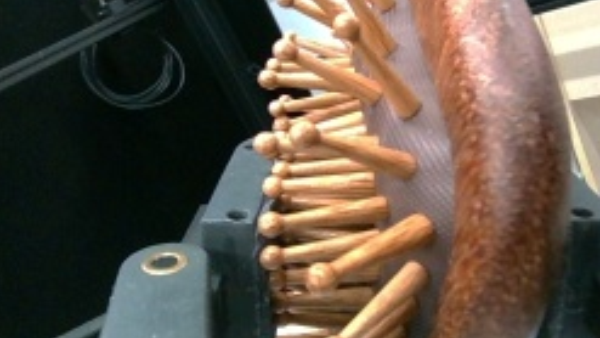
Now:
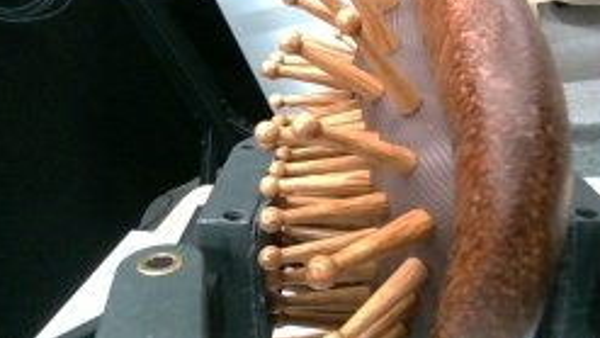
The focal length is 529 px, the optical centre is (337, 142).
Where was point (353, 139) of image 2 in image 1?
moved
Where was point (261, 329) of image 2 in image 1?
on the gripper
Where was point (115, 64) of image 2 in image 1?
[214, 146]
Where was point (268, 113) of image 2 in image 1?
hidden
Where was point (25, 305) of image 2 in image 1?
out of view
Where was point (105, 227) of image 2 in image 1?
hidden
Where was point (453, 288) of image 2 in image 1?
on the gripper
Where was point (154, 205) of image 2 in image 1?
hidden
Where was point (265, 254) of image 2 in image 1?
moved
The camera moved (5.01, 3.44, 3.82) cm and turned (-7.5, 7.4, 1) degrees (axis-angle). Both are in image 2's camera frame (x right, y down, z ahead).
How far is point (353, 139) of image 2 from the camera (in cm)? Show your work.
In image 1: it moved, so can't triangulate
Depth by eye ≈ 8.2 cm
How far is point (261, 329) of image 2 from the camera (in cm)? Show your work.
In image 1: it moves with the camera, so can't triangulate
Depth by eye ≈ 8.4 cm
